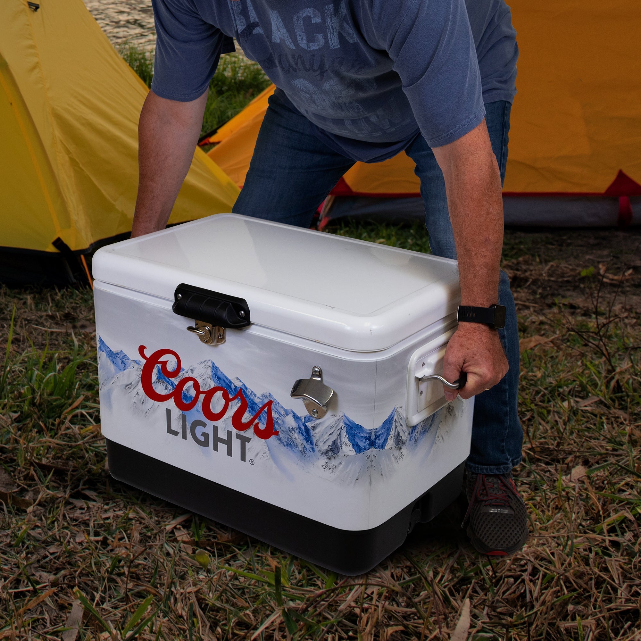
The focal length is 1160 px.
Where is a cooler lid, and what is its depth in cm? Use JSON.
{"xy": [293, 278], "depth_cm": 172.0}
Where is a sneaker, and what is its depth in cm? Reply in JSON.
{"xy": [495, 514], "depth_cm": 184.7}
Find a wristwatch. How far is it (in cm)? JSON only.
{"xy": [482, 315], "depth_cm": 166.5}
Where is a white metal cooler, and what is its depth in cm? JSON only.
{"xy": [282, 383], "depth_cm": 166.3}
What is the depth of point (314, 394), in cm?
162.0
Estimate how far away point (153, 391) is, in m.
1.795
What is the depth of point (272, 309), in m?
1.637
